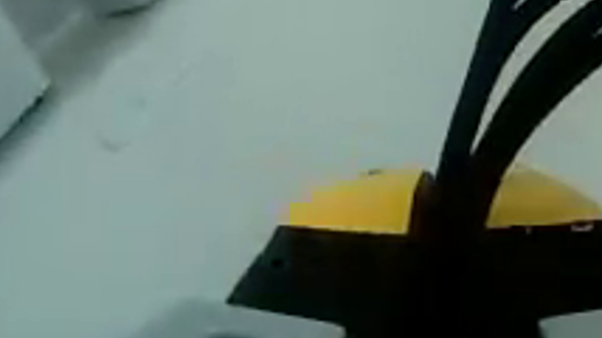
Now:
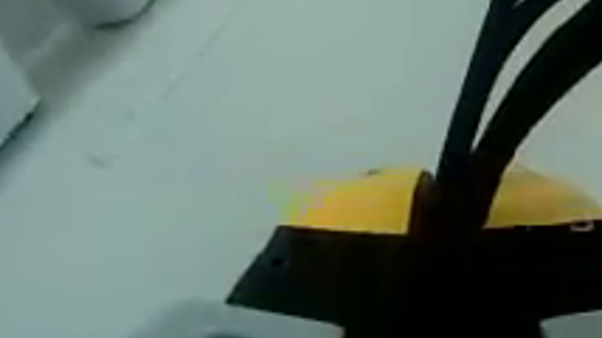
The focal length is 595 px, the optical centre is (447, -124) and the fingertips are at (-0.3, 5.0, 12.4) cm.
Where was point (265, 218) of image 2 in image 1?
[268, 216]
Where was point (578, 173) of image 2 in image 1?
[577, 174]
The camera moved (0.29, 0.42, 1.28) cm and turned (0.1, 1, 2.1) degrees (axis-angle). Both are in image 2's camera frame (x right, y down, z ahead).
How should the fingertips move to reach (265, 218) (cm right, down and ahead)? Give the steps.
Match in image 1: (268, 216)
Lens distortion: too large to triangulate
Depth by eye ~ 21.9 cm
Right of the camera ~ -7.9 cm
Down from the camera ~ 14.8 cm
From the fingertips = (right, down, depth) - fingertips = (-7.9, 14.8, 21.9) - (-0.3, 5.0, 12.4) = (-7.6, 9.8, 9.5) cm
Is that point where the fingertips would close? no
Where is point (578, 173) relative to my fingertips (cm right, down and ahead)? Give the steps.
Match in image 1: (577, 174)
Lens distortion: too large to triangulate
Depth by eye ~ 17.0 cm
Right of the camera ~ 4.2 cm
Down from the camera ~ 9.5 cm
From the fingertips = (right, down, depth) - fingertips = (4.2, 9.5, 17.0) - (-0.3, 5.0, 12.4) = (4.5, 4.5, 4.6) cm
Is that point where the fingertips would close? no
